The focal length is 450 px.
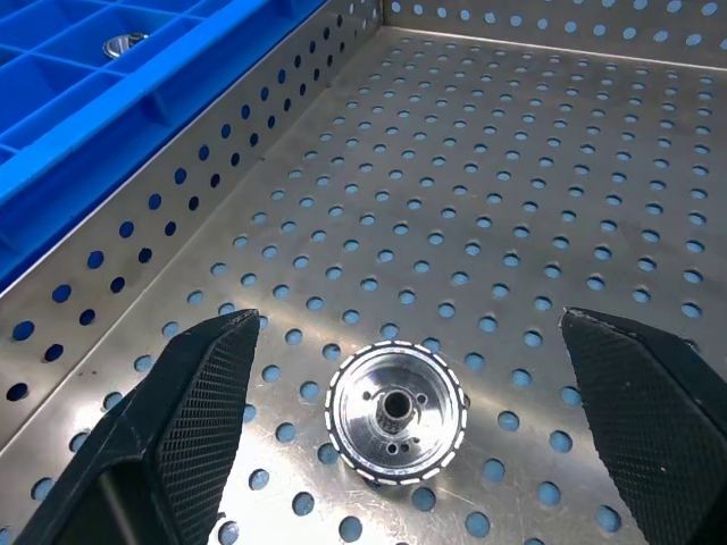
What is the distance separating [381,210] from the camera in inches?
8.78

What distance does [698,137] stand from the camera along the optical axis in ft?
0.762

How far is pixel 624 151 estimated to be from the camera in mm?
233

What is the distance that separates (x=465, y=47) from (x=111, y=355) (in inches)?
11.13

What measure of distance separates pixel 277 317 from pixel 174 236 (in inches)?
2.53

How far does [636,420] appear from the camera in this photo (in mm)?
74

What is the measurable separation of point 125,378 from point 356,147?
0.539 feet

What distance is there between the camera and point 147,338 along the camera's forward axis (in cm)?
18.8

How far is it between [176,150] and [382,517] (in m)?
0.160

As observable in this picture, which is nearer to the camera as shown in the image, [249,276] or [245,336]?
[245,336]

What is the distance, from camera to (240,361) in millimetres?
90

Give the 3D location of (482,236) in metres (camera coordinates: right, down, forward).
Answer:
(0.057, -0.017, 0.208)

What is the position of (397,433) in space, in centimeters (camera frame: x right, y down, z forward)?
(1.3, 5.3, 14.9)

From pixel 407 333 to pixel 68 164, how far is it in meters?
0.139

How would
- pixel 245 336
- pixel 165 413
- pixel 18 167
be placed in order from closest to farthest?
pixel 165 413 < pixel 245 336 < pixel 18 167

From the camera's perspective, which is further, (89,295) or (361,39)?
(361,39)

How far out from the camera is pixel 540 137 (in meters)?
0.245

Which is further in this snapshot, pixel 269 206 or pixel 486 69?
pixel 486 69

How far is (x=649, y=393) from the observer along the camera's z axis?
71 millimetres

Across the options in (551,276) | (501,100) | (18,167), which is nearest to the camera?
(18,167)

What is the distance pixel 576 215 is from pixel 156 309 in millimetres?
196

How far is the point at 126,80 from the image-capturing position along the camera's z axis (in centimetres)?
18.2

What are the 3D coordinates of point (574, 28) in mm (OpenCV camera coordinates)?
(135, -152, 277)
